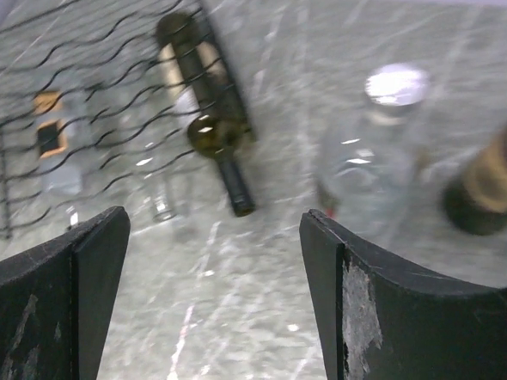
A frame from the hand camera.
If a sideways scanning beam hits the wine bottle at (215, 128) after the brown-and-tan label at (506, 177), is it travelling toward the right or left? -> left
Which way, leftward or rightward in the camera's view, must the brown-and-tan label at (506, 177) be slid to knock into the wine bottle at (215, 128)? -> leftward
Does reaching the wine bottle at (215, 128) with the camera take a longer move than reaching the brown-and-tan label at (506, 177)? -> yes
